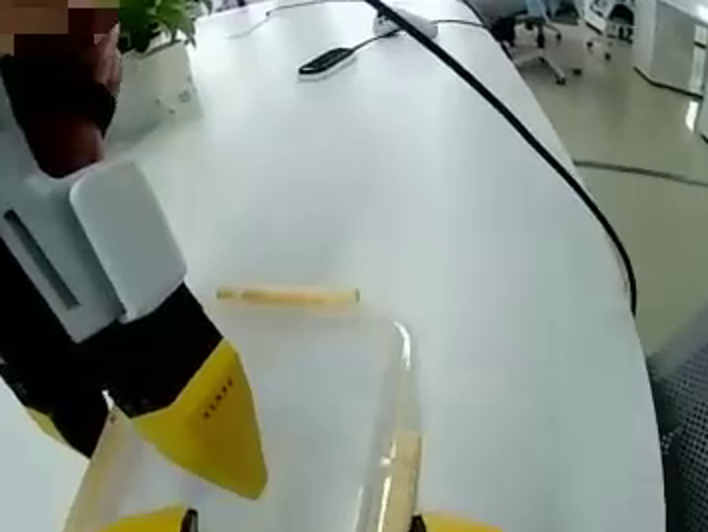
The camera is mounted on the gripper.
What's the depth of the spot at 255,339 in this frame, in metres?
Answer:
About 0.250 m.
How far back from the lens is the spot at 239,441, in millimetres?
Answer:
About 103 mm.
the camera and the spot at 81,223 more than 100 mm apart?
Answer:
No.
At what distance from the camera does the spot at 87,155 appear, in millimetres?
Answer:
About 84 mm.
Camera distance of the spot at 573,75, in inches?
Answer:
About 109.5 in.
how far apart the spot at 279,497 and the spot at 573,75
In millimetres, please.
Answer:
About 3559 mm.
